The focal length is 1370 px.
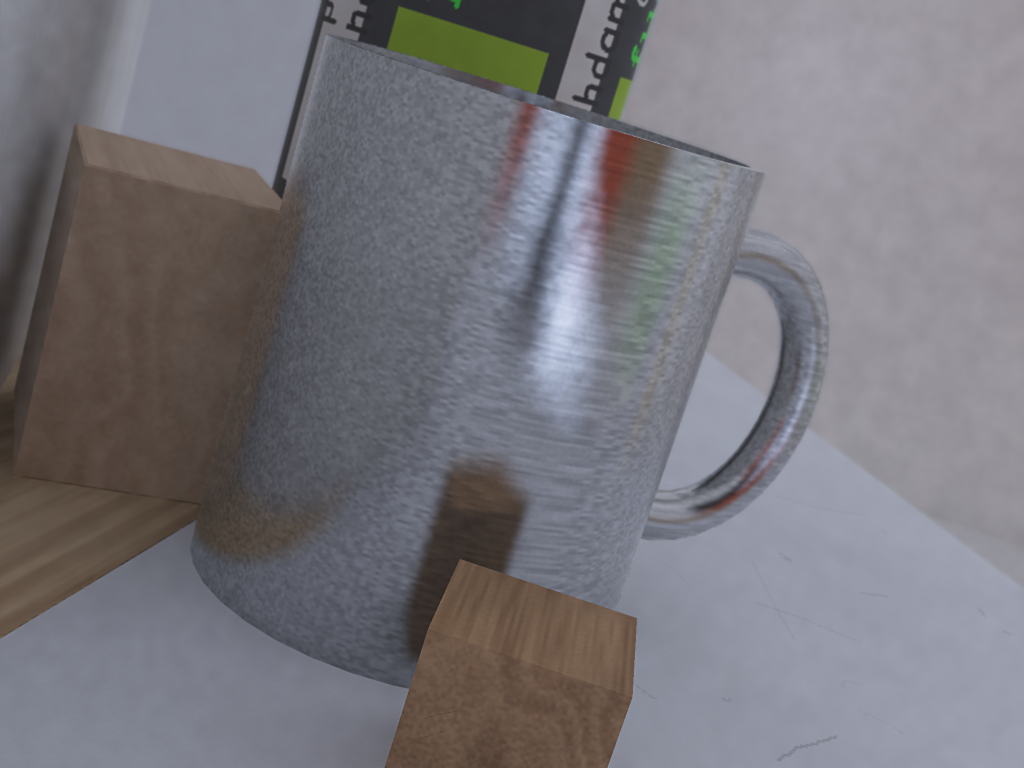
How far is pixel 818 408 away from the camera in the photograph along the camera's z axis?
127.02 inches

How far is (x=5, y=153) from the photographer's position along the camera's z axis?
20.9 centimetres

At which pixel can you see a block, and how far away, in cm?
(139, 317), 24.7 cm

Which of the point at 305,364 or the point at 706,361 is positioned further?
the point at 706,361

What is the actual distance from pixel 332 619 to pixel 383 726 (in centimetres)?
2.1

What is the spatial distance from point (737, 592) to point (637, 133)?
0.11 metres

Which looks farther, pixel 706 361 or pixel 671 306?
pixel 706 361

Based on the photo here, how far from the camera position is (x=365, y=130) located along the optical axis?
0.21 metres

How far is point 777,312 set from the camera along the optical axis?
26.7cm

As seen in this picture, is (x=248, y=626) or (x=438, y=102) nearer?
(x=438, y=102)

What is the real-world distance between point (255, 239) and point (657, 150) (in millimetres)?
84

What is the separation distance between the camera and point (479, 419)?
0.21 metres

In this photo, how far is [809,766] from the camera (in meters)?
0.23

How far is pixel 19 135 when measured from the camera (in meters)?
0.22

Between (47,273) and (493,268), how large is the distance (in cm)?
11.1

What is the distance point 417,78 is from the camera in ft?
0.66

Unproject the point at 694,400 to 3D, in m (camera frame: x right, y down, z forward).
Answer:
(0.067, 0.006, 0.503)

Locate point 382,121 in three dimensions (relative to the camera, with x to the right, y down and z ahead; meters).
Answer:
(-0.019, -0.039, 0.204)
